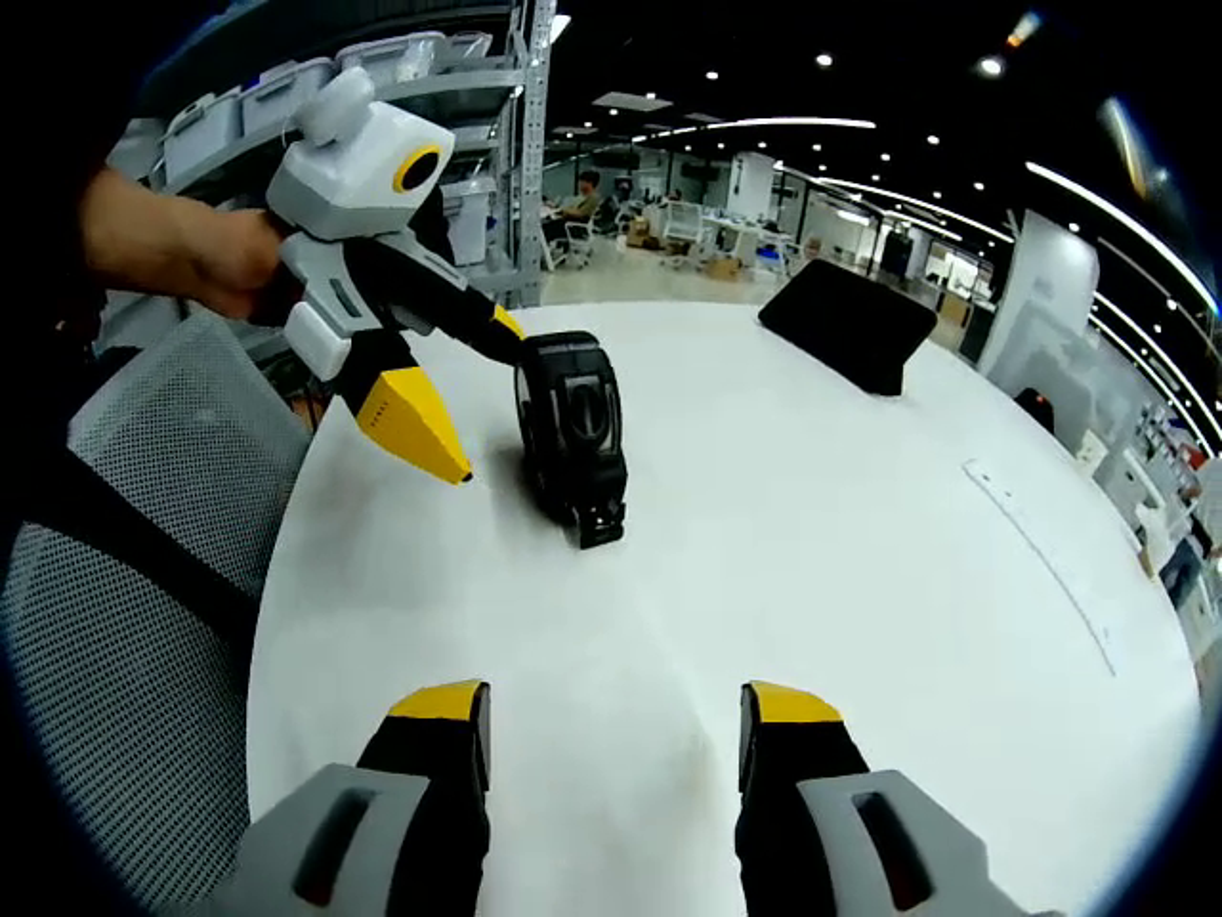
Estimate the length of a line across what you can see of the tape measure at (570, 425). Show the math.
True size ≈ 11.5 cm
Edge pixels: (560, 332), (584, 547)
Size in the image = √((584 - 560)² + (547 - 332)²) = 216 px
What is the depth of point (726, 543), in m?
0.217
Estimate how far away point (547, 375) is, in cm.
19.3
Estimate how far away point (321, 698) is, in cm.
12.7
